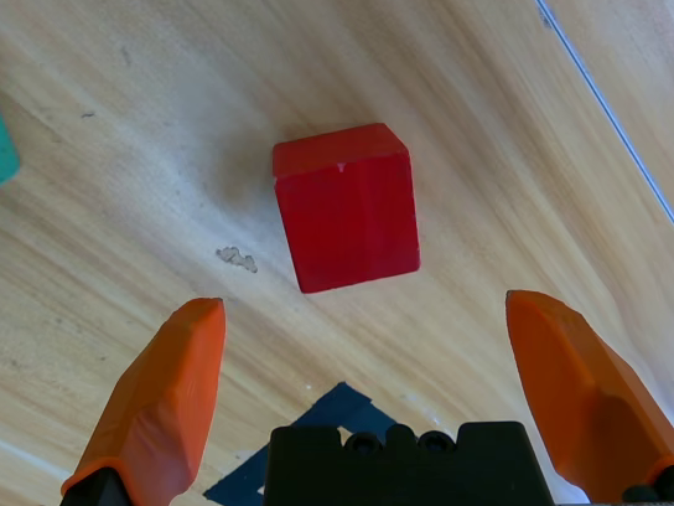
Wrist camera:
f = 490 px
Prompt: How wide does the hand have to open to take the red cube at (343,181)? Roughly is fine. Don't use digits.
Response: four centimetres

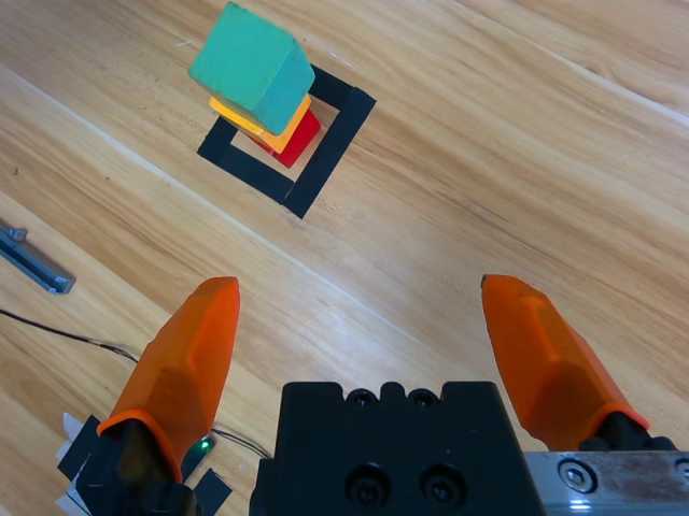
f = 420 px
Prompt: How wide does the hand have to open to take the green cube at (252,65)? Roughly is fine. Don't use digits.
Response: five centimetres

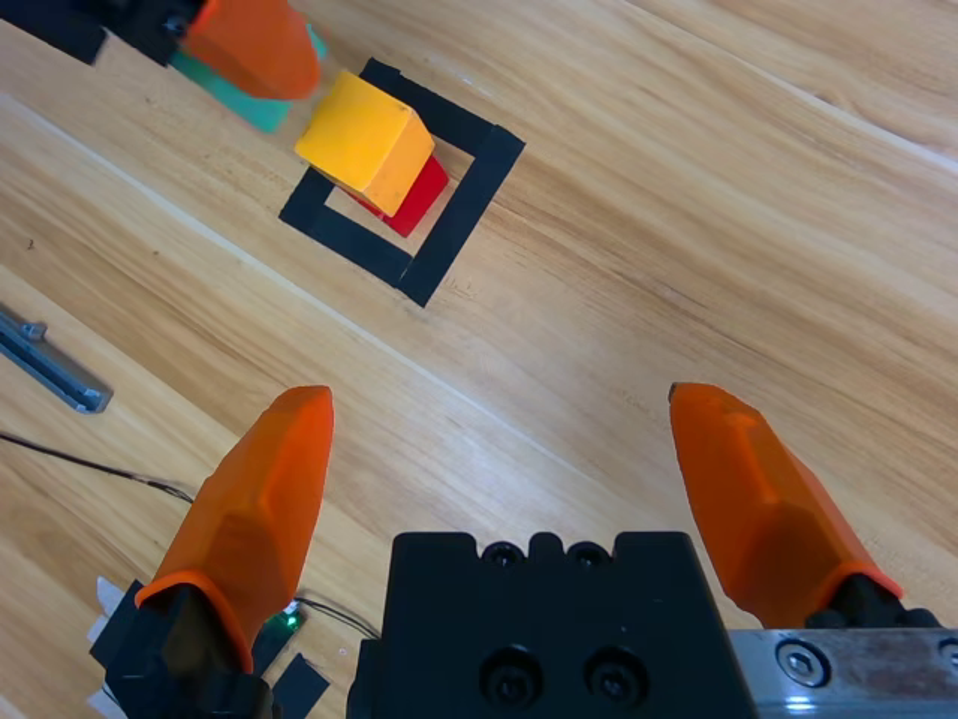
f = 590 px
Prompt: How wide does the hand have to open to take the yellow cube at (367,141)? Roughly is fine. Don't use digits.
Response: five centimetres

